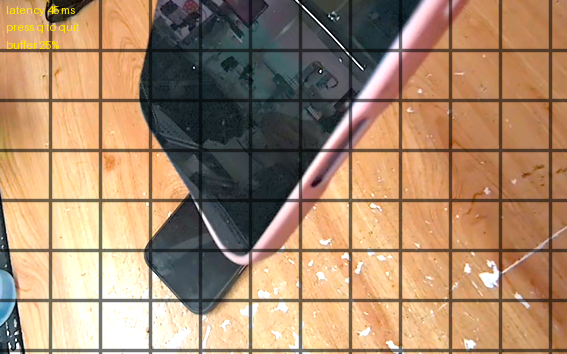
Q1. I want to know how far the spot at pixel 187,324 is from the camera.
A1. Approximately 32.5 cm

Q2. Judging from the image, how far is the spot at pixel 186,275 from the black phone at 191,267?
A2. Approximately 0.7 cm

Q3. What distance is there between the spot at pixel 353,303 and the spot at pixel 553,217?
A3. Approximately 14.3 cm

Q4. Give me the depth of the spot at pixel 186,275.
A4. Approximately 33.0 cm

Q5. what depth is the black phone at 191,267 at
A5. Approximately 33.1 cm

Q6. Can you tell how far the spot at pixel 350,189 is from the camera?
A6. Approximately 35.1 cm

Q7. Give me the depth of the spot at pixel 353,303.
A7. Approximately 32.0 cm

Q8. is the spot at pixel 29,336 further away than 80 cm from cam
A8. No

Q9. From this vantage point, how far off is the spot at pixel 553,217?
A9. Approximately 32.9 cm

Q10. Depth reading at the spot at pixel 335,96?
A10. Approximately 8.7 cm

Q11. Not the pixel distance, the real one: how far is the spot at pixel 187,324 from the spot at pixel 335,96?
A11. Approximately 28.0 cm

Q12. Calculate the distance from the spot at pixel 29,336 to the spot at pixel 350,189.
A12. Approximately 28.7 cm

